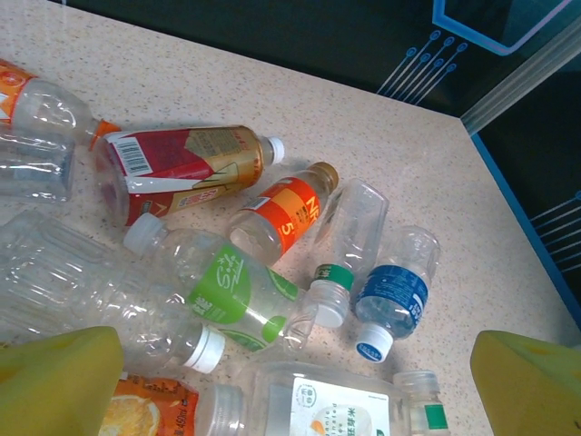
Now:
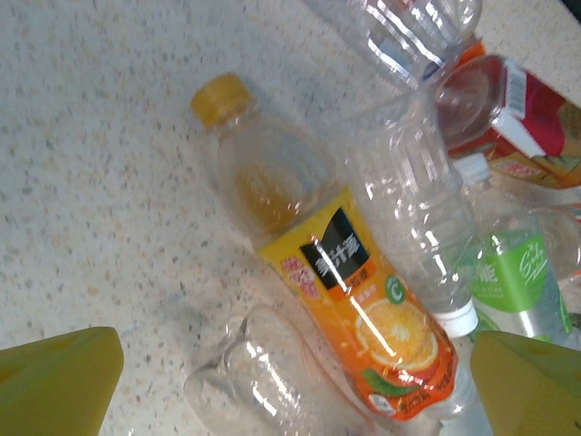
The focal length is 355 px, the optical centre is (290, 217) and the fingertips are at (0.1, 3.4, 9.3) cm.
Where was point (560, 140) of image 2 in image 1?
[202, 163]
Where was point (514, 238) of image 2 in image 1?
[202, 264]
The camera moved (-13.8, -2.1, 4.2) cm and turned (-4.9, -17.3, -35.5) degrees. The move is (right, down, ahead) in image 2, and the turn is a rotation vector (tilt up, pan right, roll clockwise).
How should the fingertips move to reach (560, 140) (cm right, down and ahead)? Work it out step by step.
In image 1: (202, 163)
Lens distortion: small
With the camera's turn undone = (202, 163) rotated by (4.9, 17.3, 35.5) degrees = (361, 125)
Parallax in x = 361 - 560 = -199 px
Pixels from centre = 361 - 290 = 71 px
Depth = (focal length × move right - pixels from centre × move ahead) / parallax = (355 × (-13.8) - 71 × 4.2) / (-199) = (-4899 - 298.2) / (-199) = -5197.2 / (-199) = 26.1 cm
Right of the camera ≈ 20.2 cm
Down from the camera ≈ -5.8 cm
From the fingertips = (right, down, depth) - fingertips = (20.2, -5.8, 26.1) - (0.1, 3.4, 9.3) = (20.1, -9.2, 16.8) cm
If I closed now, would that point be between the fingertips? no
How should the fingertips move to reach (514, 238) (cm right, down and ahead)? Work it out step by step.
In image 1: (202, 264)
Lens distortion: small
With the camera's turn undone = (202, 264) rotated by (4.9, 17.3, 35.5) degrees = (303, 208)
Parallax in x = 303 - 514 = -211 px
Pixels from centre = 303 - 290 = 13 px
Depth = (focal length × move right - pixels from centre × move ahead) / parallax = (355 × (-13.8) - 13 × 4.2) / (-211) = (-4899 - 54.6) / (-211) = -4953.6 / (-211) = 23.5 cm
Right of the camera ≈ 15.0 cm
Down from the camera ≈ 1.4 cm
From the fingertips = (right, down, depth) - fingertips = (15.0, 1.4, 23.5) - (0.1, 3.4, 9.3) = (14.9, -2.0, 14.2) cm
If I closed now, would that point be between the fingertips? no
